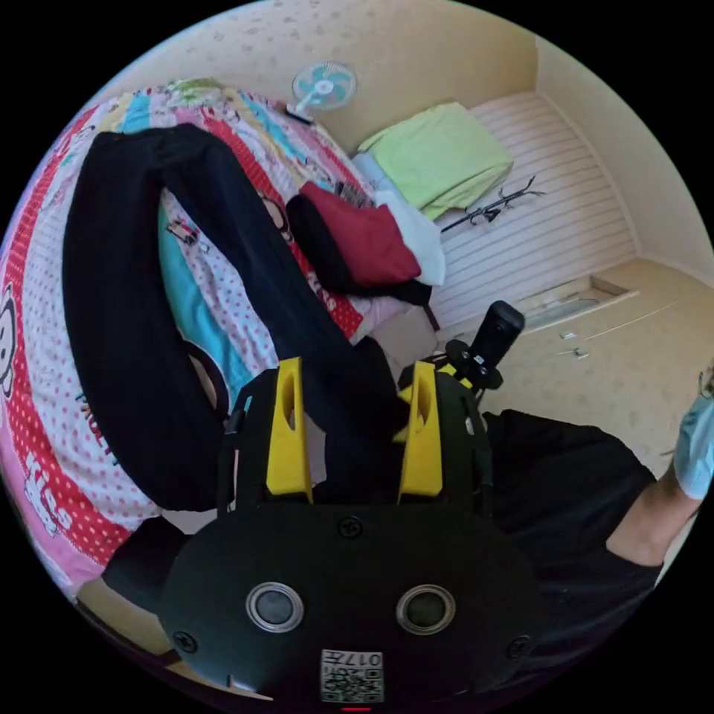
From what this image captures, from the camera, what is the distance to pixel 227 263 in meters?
0.306

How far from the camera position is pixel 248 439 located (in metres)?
0.074

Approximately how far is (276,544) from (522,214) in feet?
7.985

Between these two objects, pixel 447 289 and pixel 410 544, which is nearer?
pixel 410 544

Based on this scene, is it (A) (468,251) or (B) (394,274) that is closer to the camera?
(B) (394,274)

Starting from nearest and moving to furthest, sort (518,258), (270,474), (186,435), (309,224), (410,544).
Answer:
(410,544), (270,474), (186,435), (309,224), (518,258)

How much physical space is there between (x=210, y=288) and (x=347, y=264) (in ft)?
0.994

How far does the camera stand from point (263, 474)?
0.063 metres

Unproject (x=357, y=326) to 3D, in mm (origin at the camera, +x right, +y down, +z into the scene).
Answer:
(-9, -96, 514)

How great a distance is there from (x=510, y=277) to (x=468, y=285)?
1.562ft

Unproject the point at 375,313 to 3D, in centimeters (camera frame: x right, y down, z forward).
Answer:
(4.1, -14.7, 58.7)

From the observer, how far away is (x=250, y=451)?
0.227 ft

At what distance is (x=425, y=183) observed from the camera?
4.310ft

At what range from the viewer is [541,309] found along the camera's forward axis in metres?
1.583

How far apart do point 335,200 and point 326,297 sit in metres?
0.291

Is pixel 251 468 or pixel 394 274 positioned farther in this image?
pixel 394 274

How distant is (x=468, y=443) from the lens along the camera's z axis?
0.073 metres

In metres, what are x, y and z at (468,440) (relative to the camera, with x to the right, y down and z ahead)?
(0.043, 0.030, 0.075)

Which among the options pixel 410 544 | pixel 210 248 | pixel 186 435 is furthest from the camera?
pixel 210 248

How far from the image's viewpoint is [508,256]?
1.618 m

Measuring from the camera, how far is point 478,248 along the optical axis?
5.632 feet

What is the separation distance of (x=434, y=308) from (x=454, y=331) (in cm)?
36.8

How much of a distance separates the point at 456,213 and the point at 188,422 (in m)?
2.318
